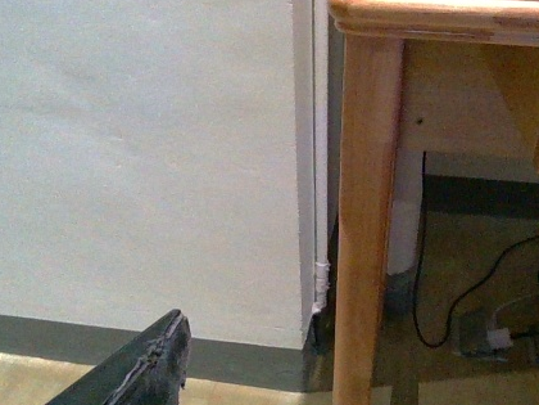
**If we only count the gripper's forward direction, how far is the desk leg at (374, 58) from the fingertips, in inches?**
10.3 inches.

